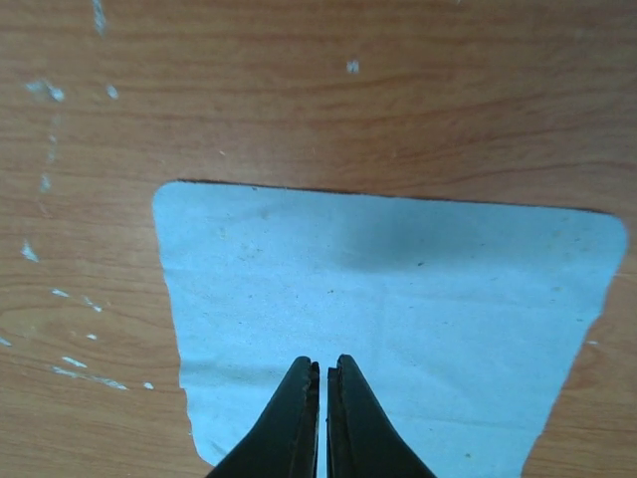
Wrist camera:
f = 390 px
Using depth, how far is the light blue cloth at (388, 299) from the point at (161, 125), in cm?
As the crow flies, the light blue cloth at (388, 299) to the point at (161, 125) is 8.3 cm.
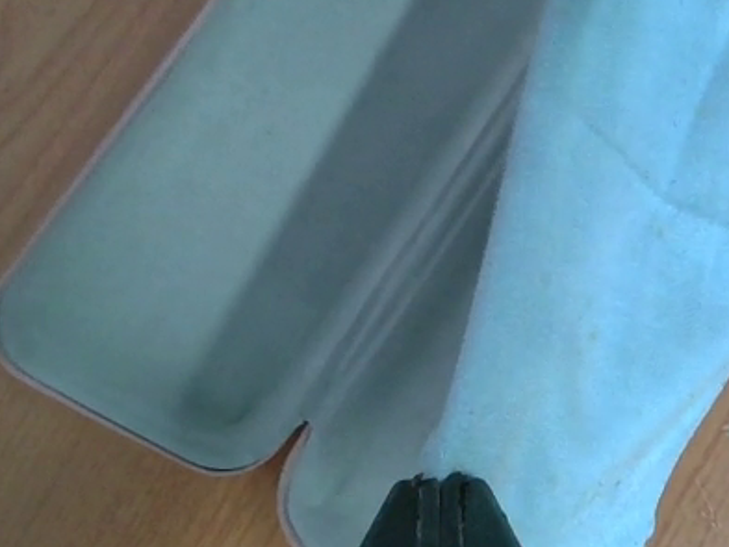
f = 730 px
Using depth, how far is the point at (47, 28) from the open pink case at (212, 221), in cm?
As the crow flies, the point at (47, 28) to the open pink case at (212, 221) is 8.8 cm.
